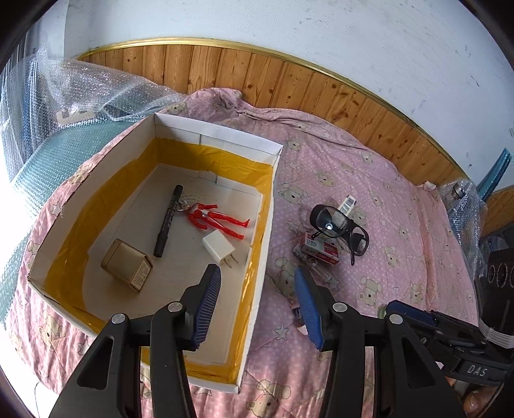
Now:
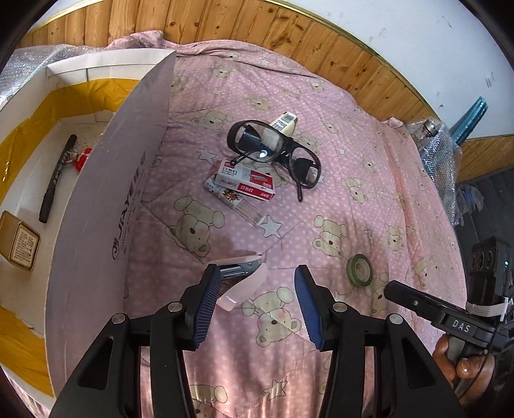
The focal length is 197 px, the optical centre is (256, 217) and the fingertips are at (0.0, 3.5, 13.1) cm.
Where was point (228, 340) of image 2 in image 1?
[301, 353]
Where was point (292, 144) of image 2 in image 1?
[352, 225]
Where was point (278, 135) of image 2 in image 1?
[344, 217]
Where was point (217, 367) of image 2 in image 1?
[289, 372]
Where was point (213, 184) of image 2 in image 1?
[300, 251]
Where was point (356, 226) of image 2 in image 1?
[388, 284]
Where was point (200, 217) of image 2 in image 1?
[291, 273]
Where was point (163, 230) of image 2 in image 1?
[267, 279]
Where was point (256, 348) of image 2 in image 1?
[316, 361]
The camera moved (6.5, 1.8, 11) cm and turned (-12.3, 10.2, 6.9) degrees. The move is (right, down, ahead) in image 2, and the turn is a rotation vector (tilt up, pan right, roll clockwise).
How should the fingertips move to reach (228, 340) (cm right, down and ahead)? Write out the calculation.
In image 1: (301, 353)
Lens distortion: too large to triangulate
Estimated depth: about 15.7 cm
Right of the camera: about -2.7 cm
Down from the camera: about 11.4 cm
From the fingertips = (right, down, depth) - fingertips = (-2.7, 11.4, 15.7) - (0.0, 3.5, 13.1) = (-2.7, 7.9, 2.6) cm
Would the fingertips close on that exact spot? no
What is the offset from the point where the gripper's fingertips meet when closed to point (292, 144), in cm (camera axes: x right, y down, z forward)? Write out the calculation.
In image 1: (352, 225)
Lens distortion: too large to triangulate
Estimated depth: about 24.1 cm
Right of the camera: about 4.6 cm
Down from the camera: about -9.5 cm
From the fingertips = (right, down, depth) - fingertips = (4.6, -9.5, 24.1) - (0.0, 3.5, 13.1) = (4.6, -13.0, 11.0) cm
Would the fingertips close on that exact spot? no
